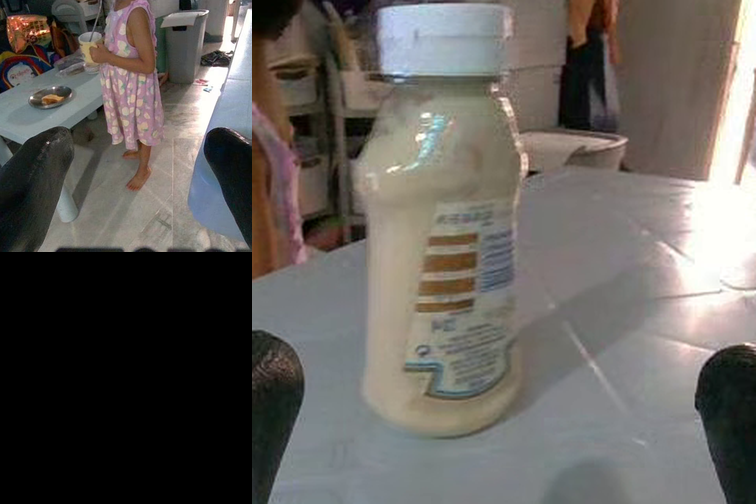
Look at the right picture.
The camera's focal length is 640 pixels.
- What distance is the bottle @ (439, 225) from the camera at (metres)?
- 0.19 m
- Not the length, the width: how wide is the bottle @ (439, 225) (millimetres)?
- 48 mm
